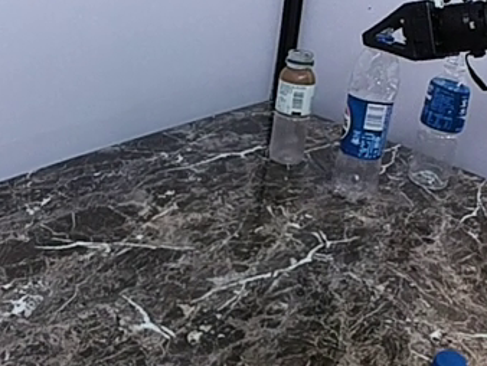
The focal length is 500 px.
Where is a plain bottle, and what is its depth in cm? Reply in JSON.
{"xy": [375, 77], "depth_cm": 57.8}
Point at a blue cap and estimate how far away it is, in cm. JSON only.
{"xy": [448, 365], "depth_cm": 38.1}
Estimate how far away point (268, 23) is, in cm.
99.1
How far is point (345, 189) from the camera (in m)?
0.662
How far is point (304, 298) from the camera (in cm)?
46.5
